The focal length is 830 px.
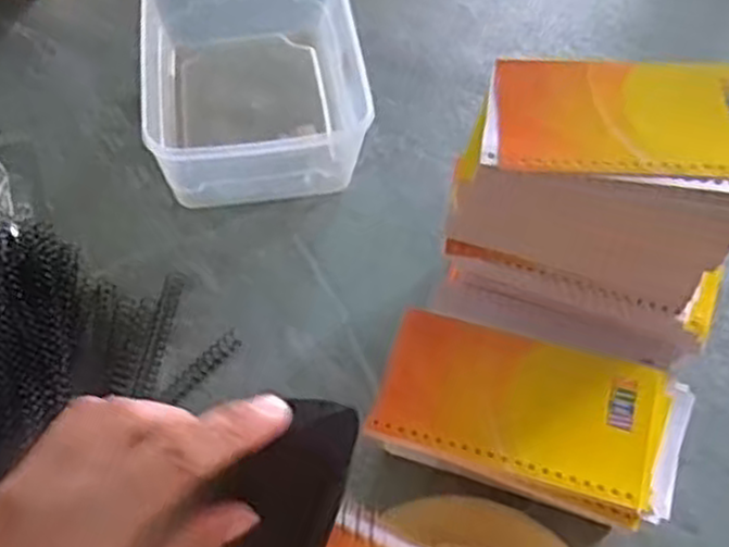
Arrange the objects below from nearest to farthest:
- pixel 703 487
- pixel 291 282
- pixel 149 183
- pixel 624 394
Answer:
pixel 624 394
pixel 703 487
pixel 291 282
pixel 149 183

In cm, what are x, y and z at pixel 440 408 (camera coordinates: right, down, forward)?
(3.7, 6.9, 42.8)

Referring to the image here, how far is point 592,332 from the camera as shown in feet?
1.581

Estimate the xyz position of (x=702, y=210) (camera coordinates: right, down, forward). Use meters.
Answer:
(0.156, -0.029, 0.419)

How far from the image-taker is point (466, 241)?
471 millimetres

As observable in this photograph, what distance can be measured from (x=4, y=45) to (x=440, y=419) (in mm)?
563

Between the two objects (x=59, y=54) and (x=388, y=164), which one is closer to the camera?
(x=388, y=164)

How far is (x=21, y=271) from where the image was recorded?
19.84 inches

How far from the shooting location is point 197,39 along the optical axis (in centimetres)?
72.0

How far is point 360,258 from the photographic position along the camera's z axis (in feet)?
1.920

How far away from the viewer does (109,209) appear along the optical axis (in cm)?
61.2

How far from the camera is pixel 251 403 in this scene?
27.0cm

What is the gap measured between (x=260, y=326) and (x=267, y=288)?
31 millimetres

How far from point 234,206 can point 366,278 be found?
0.120 meters

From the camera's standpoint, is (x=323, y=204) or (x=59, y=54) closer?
(x=323, y=204)

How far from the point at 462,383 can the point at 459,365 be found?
10mm

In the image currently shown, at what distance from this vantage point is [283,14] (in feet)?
2.414

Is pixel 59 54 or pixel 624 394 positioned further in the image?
pixel 59 54

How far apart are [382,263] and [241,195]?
0.382 ft

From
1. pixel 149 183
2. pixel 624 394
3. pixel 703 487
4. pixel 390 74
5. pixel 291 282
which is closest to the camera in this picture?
pixel 624 394

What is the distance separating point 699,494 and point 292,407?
0.312 metres

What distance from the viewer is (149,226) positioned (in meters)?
0.599

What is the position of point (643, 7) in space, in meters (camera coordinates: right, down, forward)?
(0.241, -0.233, 0.794)
